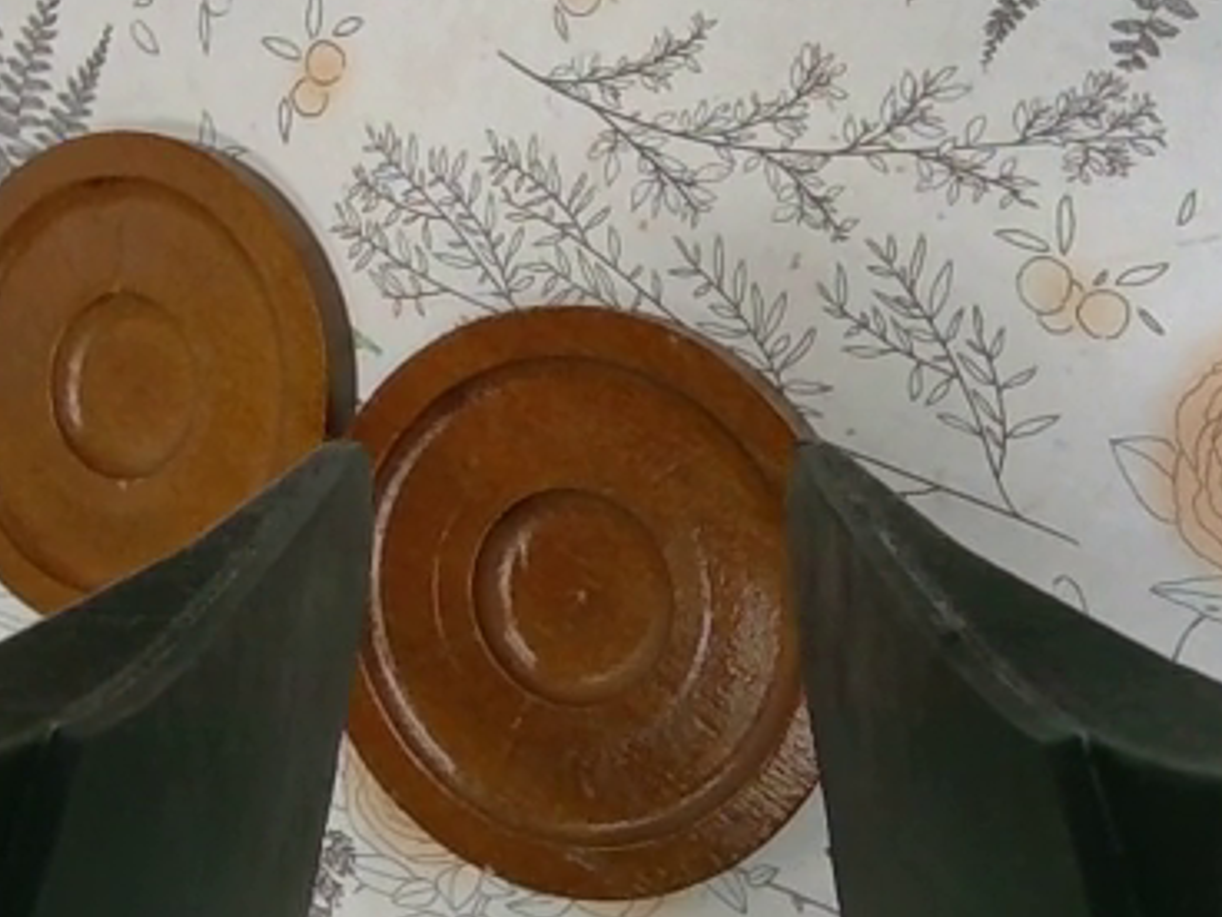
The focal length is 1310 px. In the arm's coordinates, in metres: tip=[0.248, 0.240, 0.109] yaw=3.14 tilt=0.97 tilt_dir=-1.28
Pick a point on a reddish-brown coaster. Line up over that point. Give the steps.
Reddish-brown coaster: at (576, 706)
Spot straight below the gripper: (767, 434)
Error right in the image ≈ -0.039 m
Error up in the image ≈ -0.052 m
Image right, in the arm's axes = (cos(yaw), sin(yaw)) = (cos(3.14), sin(3.14)) = (-1.000, 0.002)
Image up, in the arm's axes = (-sin(yaw), cos(yaw)) = (-0.002, -1.000)
Move = error right × image right + error up × image up = -0.039 × (-1.000, 0.002) + (-0.052) × (-0.002, -1.000) = (0.039, 0.052) m
New position = tip + move = (0.248, 0.240) + (0.039, 0.052) = (0.287, 0.292) m
Length of the move = √(0.039² + 0.052²) = 0.065 m
Lined up before the move (within 0.02 m)? 0.065 ≥ 0.02, so no
